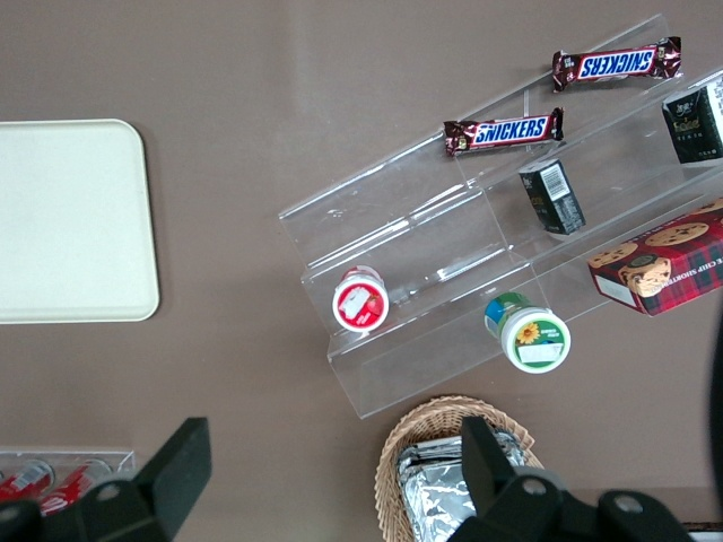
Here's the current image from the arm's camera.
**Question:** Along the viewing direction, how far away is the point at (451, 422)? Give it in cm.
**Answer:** Approximately 61.0 cm.

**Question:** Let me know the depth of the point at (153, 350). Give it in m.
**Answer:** 0.604 m or so.

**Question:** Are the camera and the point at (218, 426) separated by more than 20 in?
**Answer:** Yep.

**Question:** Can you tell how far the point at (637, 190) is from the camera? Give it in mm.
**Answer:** 553 mm, roughly.

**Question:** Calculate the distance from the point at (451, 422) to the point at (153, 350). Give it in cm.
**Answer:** That's roughly 41.4 cm.

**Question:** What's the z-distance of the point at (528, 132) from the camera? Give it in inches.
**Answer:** Maybe 19.9 in.

